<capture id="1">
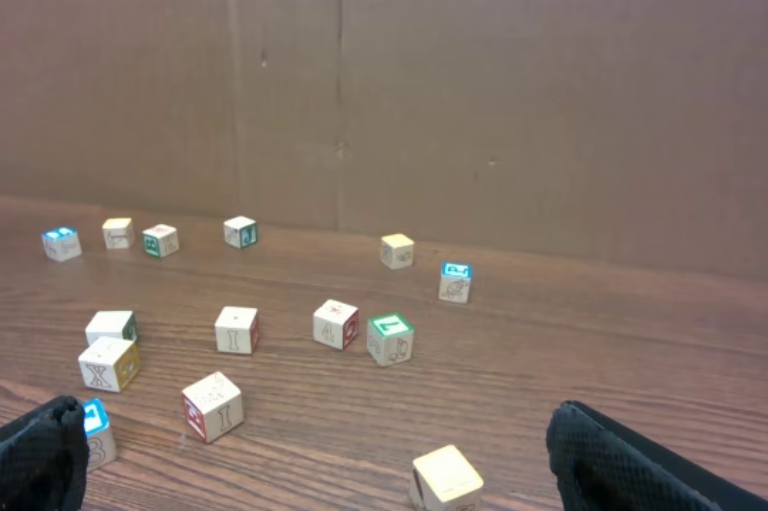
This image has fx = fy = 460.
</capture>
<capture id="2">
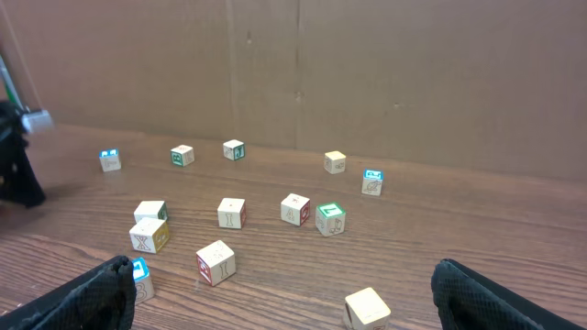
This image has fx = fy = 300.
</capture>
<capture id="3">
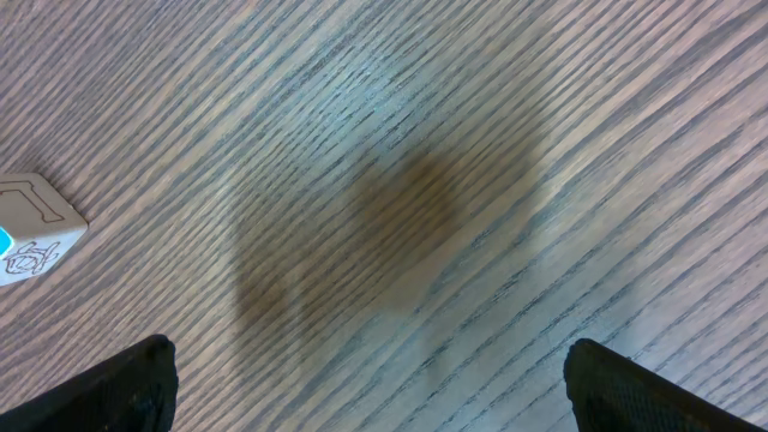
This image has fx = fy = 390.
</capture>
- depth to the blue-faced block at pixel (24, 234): 5.4 inches
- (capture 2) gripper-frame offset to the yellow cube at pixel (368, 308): right 2.6 inches, down 6.0 inches, forward 4.4 inches
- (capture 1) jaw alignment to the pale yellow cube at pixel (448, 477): right 2.6 inches, down 5.9 inches
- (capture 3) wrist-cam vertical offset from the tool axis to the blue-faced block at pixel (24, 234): up 0.3 inches
